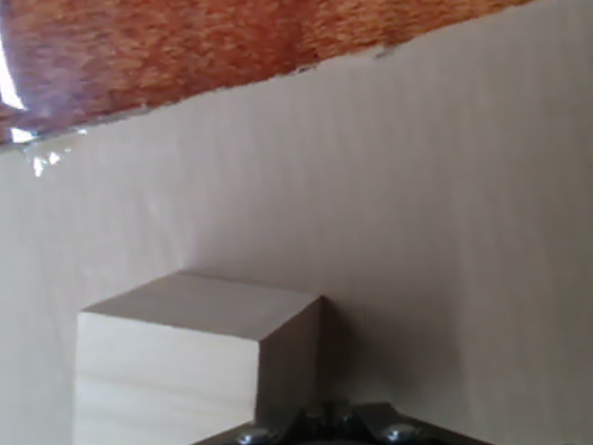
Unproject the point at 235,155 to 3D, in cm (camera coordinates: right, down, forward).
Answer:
(-2.2, -2.4, 27.9)

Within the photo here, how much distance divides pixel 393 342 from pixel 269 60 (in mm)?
109

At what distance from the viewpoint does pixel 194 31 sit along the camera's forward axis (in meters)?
0.284

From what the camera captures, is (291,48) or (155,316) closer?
(155,316)

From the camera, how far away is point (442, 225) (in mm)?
255

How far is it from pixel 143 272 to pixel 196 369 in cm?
9.4

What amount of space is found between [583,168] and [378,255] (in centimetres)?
7.3

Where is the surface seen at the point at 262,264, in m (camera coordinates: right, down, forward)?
(-0.012, 0.015, 0.279)

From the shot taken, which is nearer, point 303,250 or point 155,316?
point 155,316

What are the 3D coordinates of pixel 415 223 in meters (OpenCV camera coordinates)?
(0.040, 0.000, 0.258)

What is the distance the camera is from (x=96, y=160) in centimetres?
29.9

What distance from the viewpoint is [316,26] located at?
268 mm

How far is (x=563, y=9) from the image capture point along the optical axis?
0.779ft

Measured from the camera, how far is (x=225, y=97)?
279 mm

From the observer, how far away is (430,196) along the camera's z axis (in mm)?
256

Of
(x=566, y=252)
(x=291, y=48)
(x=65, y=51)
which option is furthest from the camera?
(x=65, y=51)

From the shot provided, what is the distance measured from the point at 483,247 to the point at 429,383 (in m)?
0.051

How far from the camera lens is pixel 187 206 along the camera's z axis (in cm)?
28.7

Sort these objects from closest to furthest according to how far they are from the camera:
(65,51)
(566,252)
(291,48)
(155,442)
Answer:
(155,442) < (566,252) < (291,48) < (65,51)

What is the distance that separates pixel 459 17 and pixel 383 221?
73mm

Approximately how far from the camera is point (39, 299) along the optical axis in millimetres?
312

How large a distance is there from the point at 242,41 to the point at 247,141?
3.7 cm

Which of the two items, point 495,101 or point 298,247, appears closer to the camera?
point 495,101
